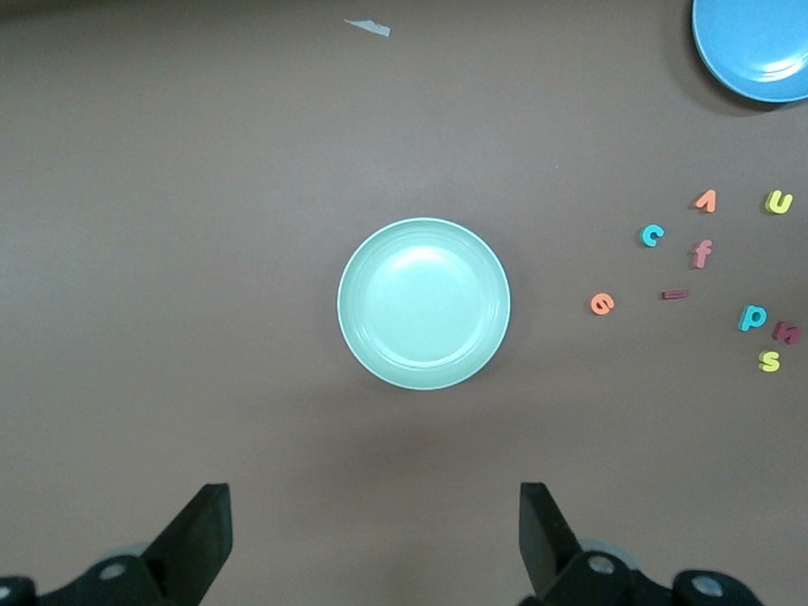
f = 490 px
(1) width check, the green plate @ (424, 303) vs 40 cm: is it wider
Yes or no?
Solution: no
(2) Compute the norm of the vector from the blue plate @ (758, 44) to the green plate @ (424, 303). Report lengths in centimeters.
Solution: 48
